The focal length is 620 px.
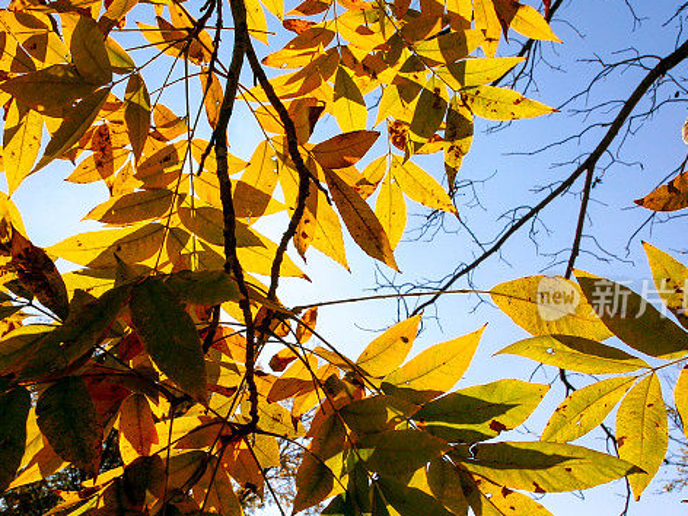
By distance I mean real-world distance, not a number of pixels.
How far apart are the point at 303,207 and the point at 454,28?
1.59ft

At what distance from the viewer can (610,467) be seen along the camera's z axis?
25.3 inches

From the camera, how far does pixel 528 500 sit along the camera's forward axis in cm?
67

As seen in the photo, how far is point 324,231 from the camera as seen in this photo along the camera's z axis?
1042 mm

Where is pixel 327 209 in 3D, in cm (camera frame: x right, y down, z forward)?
(-3, -8, 104)

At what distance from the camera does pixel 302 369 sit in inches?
32.4

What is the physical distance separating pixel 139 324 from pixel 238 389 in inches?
11.9

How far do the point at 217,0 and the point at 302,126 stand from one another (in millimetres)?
237

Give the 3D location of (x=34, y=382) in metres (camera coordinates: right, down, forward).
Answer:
(-0.26, 0.10, 0.49)

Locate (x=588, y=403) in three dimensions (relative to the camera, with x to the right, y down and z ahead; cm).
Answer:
(31, 19, 83)

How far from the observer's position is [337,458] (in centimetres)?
73

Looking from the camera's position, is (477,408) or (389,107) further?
(389,107)

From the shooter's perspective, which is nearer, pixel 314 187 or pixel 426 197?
pixel 314 187

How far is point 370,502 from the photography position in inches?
24.3

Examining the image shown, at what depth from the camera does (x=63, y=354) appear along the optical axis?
1.52ft

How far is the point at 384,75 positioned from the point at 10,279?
78 cm

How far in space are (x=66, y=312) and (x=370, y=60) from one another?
781 mm

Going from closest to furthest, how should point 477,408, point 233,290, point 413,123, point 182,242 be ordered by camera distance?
1. point 233,290
2. point 477,408
3. point 182,242
4. point 413,123

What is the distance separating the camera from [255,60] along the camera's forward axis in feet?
2.97

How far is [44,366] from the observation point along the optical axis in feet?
1.50

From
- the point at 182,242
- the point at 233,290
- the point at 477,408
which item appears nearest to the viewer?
the point at 233,290

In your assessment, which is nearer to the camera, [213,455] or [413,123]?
[213,455]

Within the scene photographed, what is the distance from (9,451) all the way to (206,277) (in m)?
0.22
